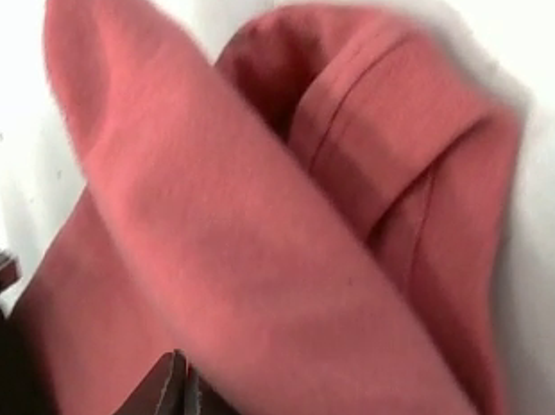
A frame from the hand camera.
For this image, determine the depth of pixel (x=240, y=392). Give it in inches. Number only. 4.3
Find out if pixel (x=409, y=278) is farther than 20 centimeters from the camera nope
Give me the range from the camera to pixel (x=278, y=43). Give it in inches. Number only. 5.8
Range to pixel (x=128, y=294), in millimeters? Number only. 167
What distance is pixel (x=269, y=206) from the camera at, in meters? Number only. 0.120
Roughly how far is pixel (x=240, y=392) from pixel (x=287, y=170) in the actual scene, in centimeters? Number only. 3.9
